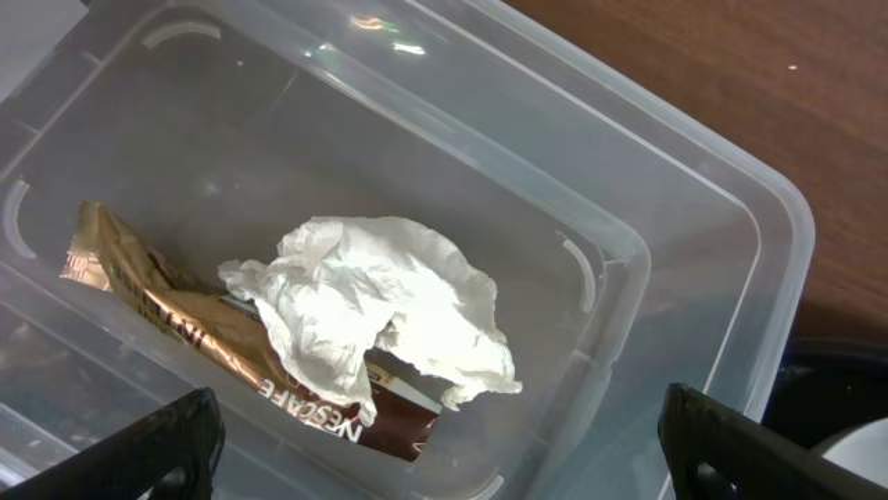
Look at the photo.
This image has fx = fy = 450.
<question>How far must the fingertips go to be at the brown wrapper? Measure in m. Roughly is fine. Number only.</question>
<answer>0.17</answer>
